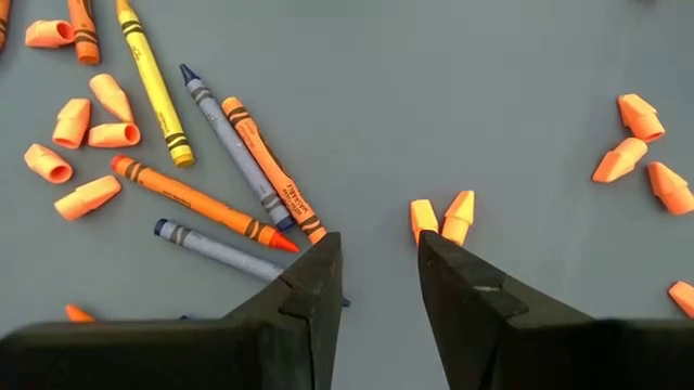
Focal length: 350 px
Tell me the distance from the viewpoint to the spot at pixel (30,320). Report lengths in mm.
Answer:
Approx. 154 millimeters.
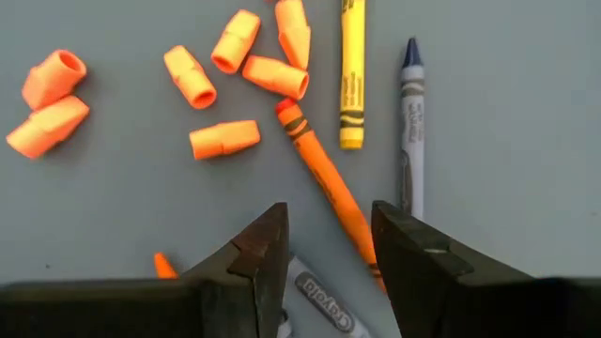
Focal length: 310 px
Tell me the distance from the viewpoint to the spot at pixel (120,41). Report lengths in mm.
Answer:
Approx. 113 millimeters.
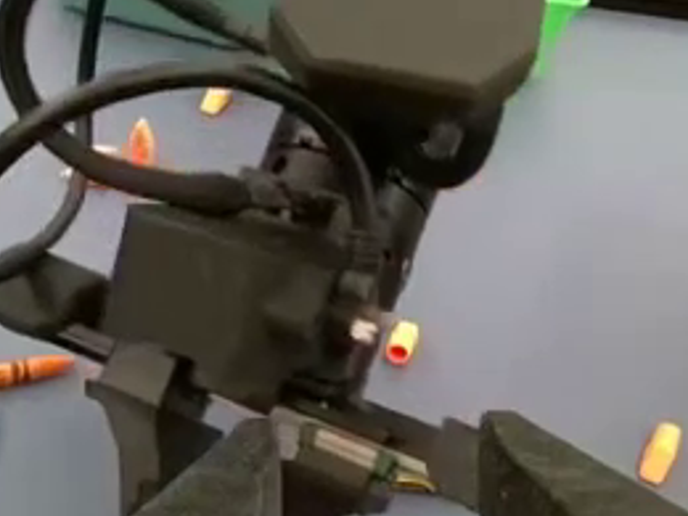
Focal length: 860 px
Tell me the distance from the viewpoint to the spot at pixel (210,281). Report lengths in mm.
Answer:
Approx. 209 millimeters.
